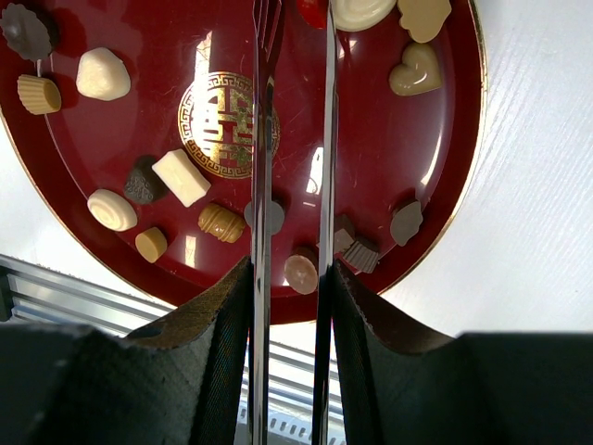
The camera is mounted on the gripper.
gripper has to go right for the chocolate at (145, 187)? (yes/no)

No

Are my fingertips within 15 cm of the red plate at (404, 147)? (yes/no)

Yes

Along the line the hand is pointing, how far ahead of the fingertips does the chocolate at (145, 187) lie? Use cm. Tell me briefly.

Approximately 9.9 cm.

